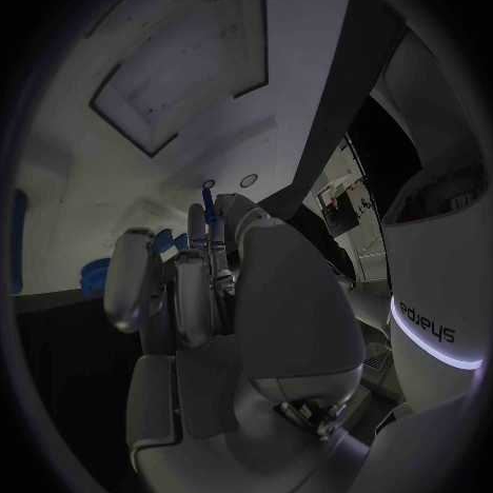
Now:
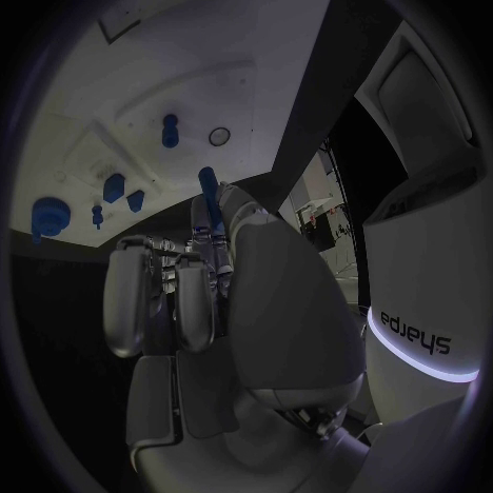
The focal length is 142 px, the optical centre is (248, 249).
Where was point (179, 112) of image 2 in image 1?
[215, 176]
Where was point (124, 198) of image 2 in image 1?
[172, 243]
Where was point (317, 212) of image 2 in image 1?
[337, 192]
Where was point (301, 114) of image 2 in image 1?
[316, 138]
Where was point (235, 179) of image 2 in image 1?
[261, 199]
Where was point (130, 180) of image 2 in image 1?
[176, 230]
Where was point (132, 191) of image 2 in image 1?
[177, 236]
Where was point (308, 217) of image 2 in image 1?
[328, 199]
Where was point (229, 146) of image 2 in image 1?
[256, 183]
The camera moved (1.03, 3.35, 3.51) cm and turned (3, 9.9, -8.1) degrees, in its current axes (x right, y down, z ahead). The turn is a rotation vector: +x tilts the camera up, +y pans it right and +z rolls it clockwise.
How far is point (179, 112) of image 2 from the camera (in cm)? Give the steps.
Same point in image 1: (215, 176)
Lens distortion: too large to triangulate
Depth by eye ~ 8.4 cm
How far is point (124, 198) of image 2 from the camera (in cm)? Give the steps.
Same point in image 1: (172, 243)
Lens distortion: too large to triangulate
Depth by eye ~ 13.8 cm
